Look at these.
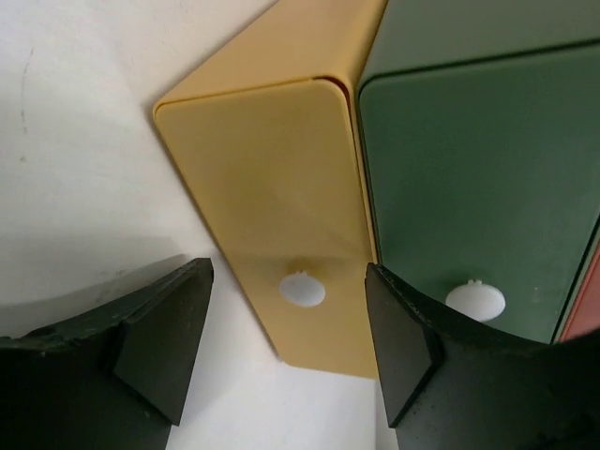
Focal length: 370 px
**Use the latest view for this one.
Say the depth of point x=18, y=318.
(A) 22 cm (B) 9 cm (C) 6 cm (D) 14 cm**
(B)

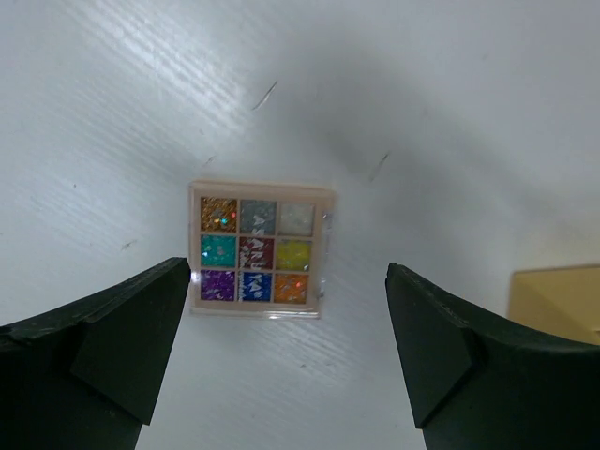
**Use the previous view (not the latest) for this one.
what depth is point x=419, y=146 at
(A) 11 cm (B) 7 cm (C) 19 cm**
(A)

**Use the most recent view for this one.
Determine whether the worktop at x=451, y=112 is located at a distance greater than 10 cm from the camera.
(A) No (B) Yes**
(B)

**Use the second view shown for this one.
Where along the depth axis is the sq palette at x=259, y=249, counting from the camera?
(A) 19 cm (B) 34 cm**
(A)

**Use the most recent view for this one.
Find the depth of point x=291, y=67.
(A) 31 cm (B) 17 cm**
(B)

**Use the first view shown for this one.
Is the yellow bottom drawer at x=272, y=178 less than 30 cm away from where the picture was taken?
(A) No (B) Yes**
(B)

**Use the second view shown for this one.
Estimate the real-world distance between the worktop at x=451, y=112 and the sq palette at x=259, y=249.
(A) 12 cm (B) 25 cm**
(A)

